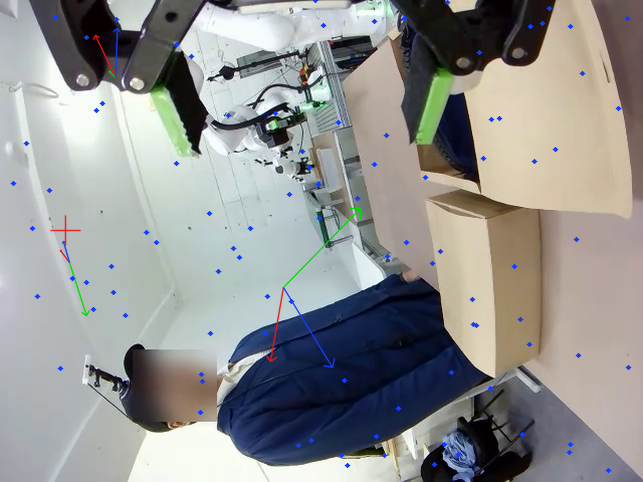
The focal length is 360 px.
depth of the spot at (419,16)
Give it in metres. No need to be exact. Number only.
0.07
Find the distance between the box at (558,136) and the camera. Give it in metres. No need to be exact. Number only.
0.25
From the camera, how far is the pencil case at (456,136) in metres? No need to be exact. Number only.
0.43
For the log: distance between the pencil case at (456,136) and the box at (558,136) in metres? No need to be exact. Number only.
0.18
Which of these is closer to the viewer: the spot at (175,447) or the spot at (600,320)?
spot at (600,320)
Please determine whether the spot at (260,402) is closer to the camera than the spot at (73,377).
Yep
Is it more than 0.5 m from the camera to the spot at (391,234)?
Yep
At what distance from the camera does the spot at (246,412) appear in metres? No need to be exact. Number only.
0.65
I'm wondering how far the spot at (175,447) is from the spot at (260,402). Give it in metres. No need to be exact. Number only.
2.27
